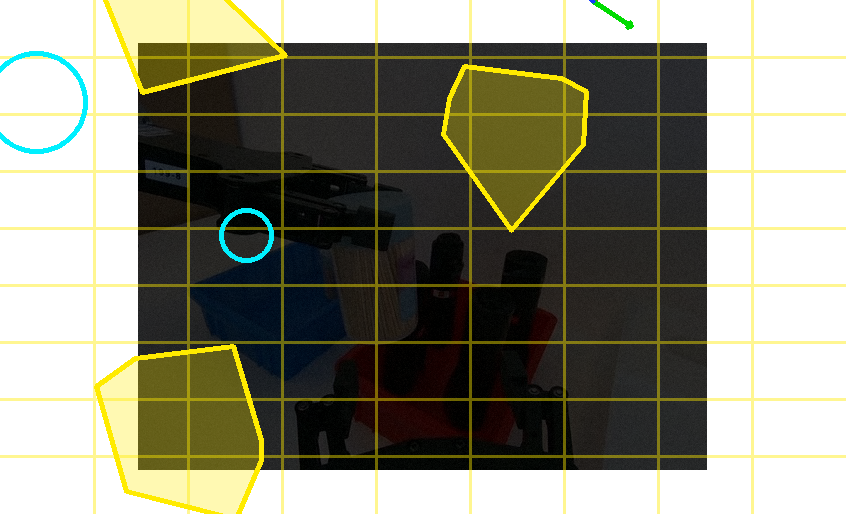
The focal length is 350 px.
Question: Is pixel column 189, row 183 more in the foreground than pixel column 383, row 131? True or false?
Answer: true

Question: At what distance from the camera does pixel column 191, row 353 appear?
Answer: It's about 17.5 inches away.

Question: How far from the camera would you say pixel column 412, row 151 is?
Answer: Its depth is about 23.4 inches.

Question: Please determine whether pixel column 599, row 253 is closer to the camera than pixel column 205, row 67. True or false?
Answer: true

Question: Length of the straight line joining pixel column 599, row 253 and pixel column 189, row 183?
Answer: Around 19.1 inches, point to point.

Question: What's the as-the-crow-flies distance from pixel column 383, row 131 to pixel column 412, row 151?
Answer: Straight line: 2.6 inches.

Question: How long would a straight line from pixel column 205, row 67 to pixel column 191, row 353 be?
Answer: Roughly 23.8 inches.

